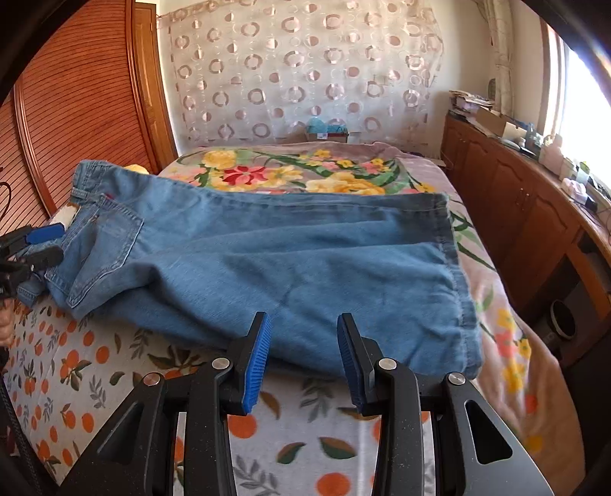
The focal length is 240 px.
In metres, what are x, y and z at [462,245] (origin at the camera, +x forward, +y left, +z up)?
(0.609, -0.488, 0.046)

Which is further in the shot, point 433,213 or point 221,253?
point 433,213

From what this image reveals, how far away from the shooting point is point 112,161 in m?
0.73

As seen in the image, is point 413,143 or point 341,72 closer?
point 341,72

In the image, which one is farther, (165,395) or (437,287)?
(437,287)

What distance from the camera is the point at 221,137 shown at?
1.77 metres

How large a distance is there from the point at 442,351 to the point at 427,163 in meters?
1.22

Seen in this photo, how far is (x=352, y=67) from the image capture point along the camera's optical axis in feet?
4.15

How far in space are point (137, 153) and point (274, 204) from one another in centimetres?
112.4

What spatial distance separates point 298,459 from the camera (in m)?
0.10

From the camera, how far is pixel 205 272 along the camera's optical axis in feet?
0.49

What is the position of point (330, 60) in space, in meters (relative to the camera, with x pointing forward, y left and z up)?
(1.248, -0.193, 1.456)

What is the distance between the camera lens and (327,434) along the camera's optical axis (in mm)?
115

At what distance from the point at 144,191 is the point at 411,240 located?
12.64 inches

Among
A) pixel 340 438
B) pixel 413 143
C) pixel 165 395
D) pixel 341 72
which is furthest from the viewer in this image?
pixel 413 143

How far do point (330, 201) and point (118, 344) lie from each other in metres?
0.27

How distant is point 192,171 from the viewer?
3.205ft

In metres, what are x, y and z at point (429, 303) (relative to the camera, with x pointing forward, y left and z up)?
(0.144, -0.087, -0.030)

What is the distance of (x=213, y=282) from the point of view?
14.7 centimetres

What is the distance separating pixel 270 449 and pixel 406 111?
1980 mm

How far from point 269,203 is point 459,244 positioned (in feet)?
2.05

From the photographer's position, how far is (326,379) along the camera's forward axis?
140mm

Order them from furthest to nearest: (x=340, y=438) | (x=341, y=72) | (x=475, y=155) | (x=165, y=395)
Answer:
(x=341, y=72), (x=475, y=155), (x=340, y=438), (x=165, y=395)
